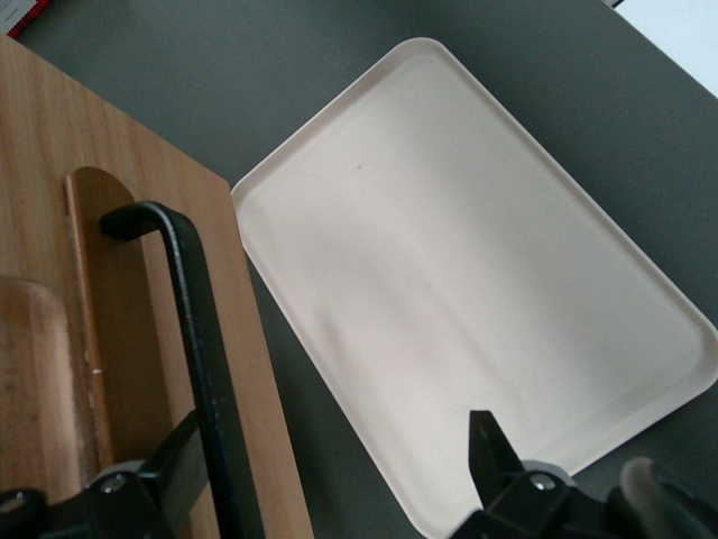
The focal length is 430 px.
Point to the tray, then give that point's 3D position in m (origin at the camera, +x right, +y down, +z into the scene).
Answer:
[471, 291], at (0.092, 0.018, 0.369)

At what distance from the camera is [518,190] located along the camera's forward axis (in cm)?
37.1

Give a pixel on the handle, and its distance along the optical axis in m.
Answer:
(191, 314), 0.130 m

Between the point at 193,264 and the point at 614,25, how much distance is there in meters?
0.413

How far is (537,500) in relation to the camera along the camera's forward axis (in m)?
0.088

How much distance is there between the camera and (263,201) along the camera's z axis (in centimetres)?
44.4

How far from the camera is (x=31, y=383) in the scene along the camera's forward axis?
0.120m

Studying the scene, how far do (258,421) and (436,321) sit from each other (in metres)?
0.202

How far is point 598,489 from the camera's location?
1.051 feet

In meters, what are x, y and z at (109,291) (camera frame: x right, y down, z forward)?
(-0.083, 0.007, 0.140)

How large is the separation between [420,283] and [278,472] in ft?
0.702

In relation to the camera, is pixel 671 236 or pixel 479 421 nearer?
pixel 479 421

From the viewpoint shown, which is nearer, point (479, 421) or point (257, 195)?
point (479, 421)

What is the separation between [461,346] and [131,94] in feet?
1.601

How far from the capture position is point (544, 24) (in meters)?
0.388

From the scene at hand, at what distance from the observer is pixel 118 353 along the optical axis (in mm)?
135

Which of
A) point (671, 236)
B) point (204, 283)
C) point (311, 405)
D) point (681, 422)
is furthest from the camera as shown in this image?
point (311, 405)

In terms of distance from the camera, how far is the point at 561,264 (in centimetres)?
35.2

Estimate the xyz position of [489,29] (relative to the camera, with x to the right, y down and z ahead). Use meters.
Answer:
(0.117, -0.225, 0.402)

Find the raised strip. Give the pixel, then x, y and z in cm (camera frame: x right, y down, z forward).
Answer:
(89, 325), at (-8.3, 1.7, 12.9)
